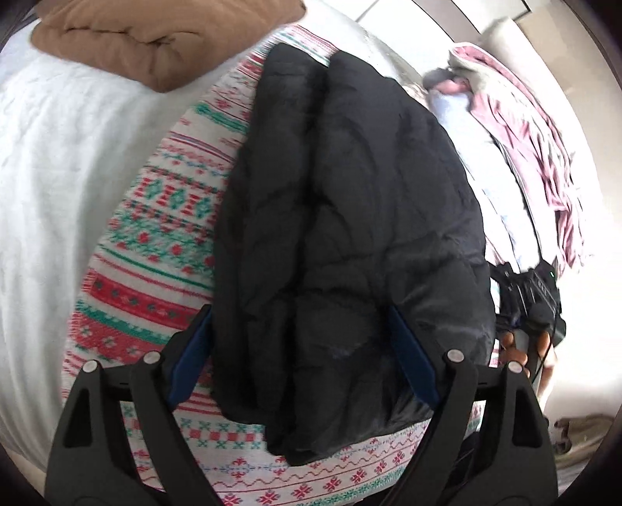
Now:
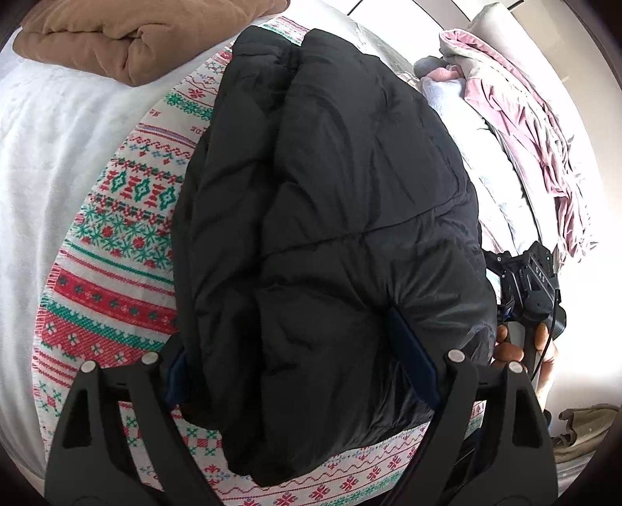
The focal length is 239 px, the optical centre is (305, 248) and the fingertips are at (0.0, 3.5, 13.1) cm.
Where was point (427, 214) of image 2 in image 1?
[436, 232]
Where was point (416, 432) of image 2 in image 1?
[419, 429]
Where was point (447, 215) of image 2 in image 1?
[452, 233]
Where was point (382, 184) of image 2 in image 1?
[401, 207]
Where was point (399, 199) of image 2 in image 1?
[414, 221]
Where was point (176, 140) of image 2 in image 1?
[208, 151]
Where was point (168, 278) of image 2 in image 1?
[206, 283]
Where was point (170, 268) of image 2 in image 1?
[207, 275]
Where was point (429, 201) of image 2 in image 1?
[438, 221]
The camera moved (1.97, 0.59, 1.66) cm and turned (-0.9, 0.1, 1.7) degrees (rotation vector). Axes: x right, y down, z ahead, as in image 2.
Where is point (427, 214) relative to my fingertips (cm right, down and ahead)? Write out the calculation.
Same point in image 1: (436, 232)
Lens distortion: too large to triangulate
Estimated depth ~ 12.2 cm
Right of the camera ~ 6.9 cm
Down from the camera ~ -1.9 cm
From the fingertips = (right, down, depth) - fingertips = (6.9, -1.9, 12.2) - (0.0, 3.5, 13.1) = (6.9, -5.4, -0.9) cm
Is that point where the fingertips would close? no
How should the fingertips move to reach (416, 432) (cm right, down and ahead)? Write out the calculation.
Same point in image 1: (419, 429)
Lens distortion: too large to triangulate
Estimated depth ~ 16.3 cm
Right of the camera ~ 11.0 cm
Down from the camera ~ 18.1 cm
From the fingertips = (right, down, depth) - fingertips = (11.0, 18.1, 16.3) - (0.0, 3.5, 13.1) = (11.0, 14.6, 3.2) cm
Is that point where the fingertips would close? no
